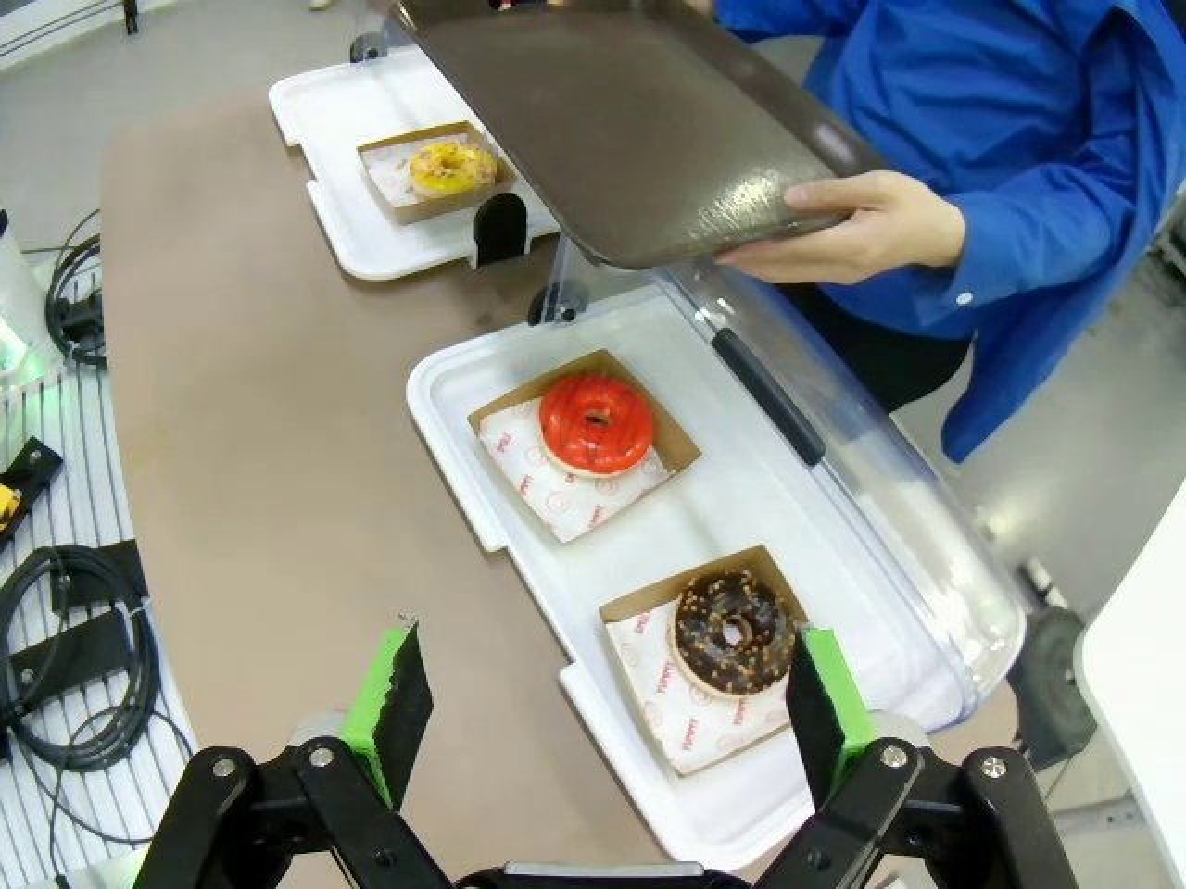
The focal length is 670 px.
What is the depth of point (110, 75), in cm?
204.3
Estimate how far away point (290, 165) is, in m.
0.692
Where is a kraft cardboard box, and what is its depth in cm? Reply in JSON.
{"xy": [697, 730], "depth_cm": 43.3}
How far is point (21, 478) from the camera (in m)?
0.564
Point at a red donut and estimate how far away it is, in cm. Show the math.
Position in the image: (595, 421)
Opposite edges: (542, 425), (653, 425)
Size in the image = 653 − 542 = 111 px
True size ≈ 8.8 cm
Depth = focal length × true size ÷ size in the image = 670 × 8.8 ÷ 111 = 53.1 cm
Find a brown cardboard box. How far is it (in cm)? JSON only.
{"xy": [410, 208], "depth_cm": 63.7}
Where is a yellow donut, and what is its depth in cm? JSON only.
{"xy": [447, 167], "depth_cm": 67.5}
